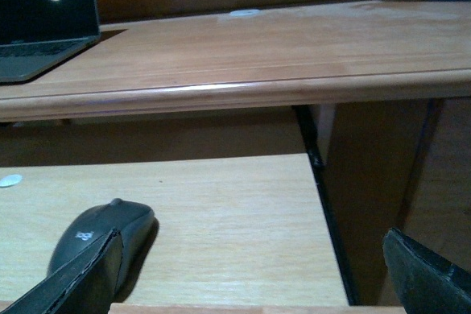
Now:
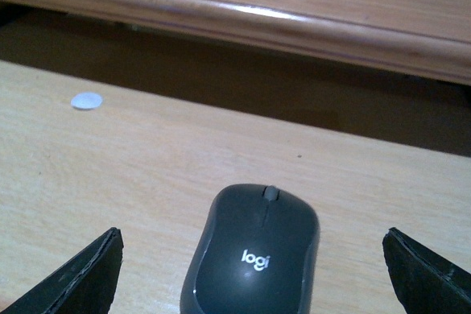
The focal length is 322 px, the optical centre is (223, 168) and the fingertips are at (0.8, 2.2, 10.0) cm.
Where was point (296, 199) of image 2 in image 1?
[138, 203]
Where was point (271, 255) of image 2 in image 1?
[95, 230]
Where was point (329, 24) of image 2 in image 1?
[151, 91]
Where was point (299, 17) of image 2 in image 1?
[132, 91]
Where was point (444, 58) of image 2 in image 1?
[226, 94]
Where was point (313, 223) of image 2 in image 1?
[144, 212]
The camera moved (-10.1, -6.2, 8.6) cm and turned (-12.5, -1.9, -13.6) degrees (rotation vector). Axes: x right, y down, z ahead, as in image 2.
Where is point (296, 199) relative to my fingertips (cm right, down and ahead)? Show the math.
Match in image 1: (138, 203)
Lens distortion: small
Corrected for the turn = (138, 203) rotated by (12.5, 1.9, 13.6) degrees = (151, 113)
Disparity in x = 151 - 296 = -145 px
Pixels from centre = 151 - 223 = -72 px
Depth = (focal length · move right - pixels from centre · move ahead) / disparity = (322 · (-10.1) - (-72) · 8.6) / (-145) = (-3252.2 - (-619.2)) / (-145) = -2633 / (-145) = 18.2 cm
Right of the camera = (x - centre x) · depth / focal length = (296 - 223) · 18.2 / 322 = 4.1 cm
Down from the camera = (y - centre y) · depth / focal length = (199 - 168) · 18.2 / 322 = 1.8 cm
From the fingertips = (right, down, depth) - fingertips = (4.1, 1.8, 18.2) - (0.8, 2.2, 10.0) = (3.3, -0.4, 8.2) cm
Would closing now pinch that exact spot? no
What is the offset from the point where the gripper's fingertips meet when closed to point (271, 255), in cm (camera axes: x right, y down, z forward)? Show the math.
Match in image 1: (95, 230)
Lens distortion: small
Corrected for the turn = (95, 230) rotated by (12.5, 1.9, 13.6) degrees = (106, 130)
Disparity in x = 106 - 271 = -165 px
Pixels from centre = 106 - 223 = -117 px
Depth = (focal length · move right - pixels from centre · move ahead) / disparity = (322 · (-10.1) - (-117) · 8.6) / (-165) = (-3252.2 - (-1006.2)) / (-165) = -2246 / (-165) = 13.6 cm
Right of the camera = (x - centre x) · depth / focal length = (271 - 223) · 13.6 / 322 = 2.0 cm
Down from the camera = (y - centre y) · depth / focal length = (255 - 168) · 13.6 / 322 = 3.7 cm
From the fingertips = (right, down, depth) - fingertips = (2.0, 3.7, 13.6) - (0.8, 2.2, 10.0) = (1.2, 1.5, 3.6) cm
Would closing now pinch that exact spot? no
